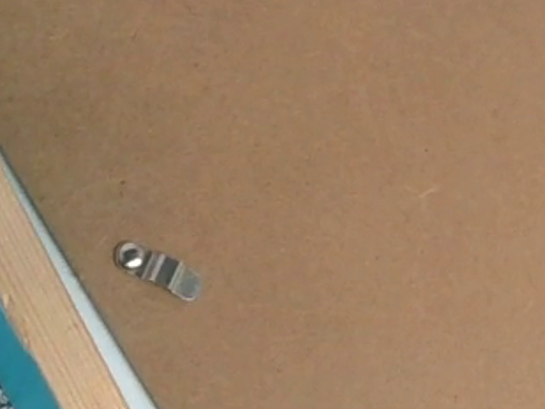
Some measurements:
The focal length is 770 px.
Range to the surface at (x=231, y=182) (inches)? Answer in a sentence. The camera is separated from the surface at (x=231, y=182) by 8.0 in.
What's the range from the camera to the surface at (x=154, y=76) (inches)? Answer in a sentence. The estimated depth of the surface at (x=154, y=76) from the camera is 7.9 in.
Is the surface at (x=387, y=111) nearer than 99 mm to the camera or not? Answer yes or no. No
